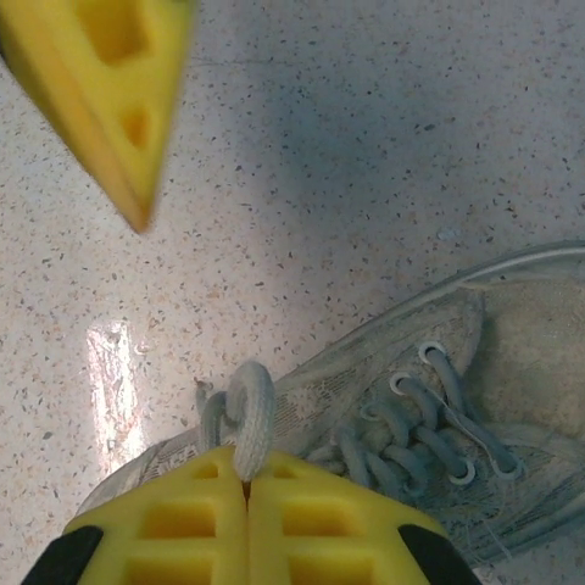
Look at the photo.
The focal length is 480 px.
The gripper tips — how far from the whitish-grey sneaker near (474, 405), in centimeters? A rough figure will do. -> 11
